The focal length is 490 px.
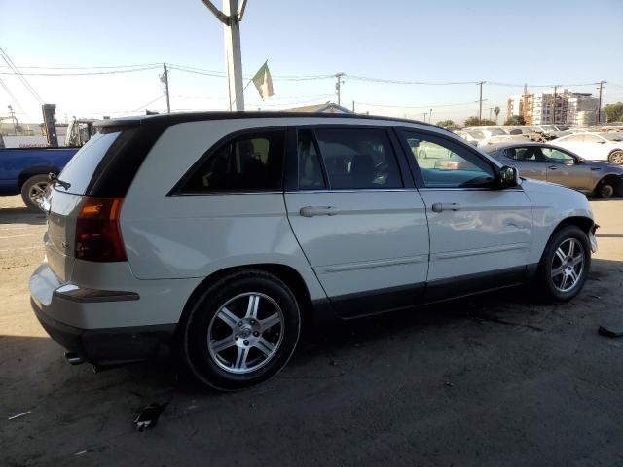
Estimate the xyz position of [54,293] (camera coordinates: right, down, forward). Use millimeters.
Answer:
(-1502, 351, 2893)

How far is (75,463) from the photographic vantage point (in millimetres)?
2518

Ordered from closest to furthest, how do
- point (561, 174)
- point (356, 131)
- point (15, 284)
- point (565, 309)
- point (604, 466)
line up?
point (604, 466) < point (356, 131) < point (565, 309) < point (15, 284) < point (561, 174)

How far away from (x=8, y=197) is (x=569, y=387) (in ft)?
56.6

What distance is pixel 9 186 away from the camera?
452 inches

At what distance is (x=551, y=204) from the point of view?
4.59 m

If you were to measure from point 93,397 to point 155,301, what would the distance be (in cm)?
90

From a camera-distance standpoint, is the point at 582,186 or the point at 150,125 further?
the point at 582,186

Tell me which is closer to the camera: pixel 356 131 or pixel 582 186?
pixel 356 131

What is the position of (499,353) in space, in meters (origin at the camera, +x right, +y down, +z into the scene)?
(1.42, 0.91, 3.73)

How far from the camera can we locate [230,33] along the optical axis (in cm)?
999

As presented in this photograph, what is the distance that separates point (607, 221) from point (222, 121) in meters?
8.93

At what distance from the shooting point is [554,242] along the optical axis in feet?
15.3

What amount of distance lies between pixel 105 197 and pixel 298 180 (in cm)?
121

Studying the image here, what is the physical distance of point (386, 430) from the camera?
9.07 ft

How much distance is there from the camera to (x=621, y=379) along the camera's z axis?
329 centimetres

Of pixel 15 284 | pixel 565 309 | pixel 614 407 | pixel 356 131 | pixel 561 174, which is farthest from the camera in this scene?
pixel 561 174

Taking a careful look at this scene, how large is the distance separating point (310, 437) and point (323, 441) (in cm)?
8

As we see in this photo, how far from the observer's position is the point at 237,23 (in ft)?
32.8

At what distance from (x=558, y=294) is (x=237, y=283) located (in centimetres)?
332

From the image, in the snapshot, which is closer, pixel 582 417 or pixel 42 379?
pixel 582 417

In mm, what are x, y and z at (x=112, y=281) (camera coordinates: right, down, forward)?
(-1105, 267, 2742)

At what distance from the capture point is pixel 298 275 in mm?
3312
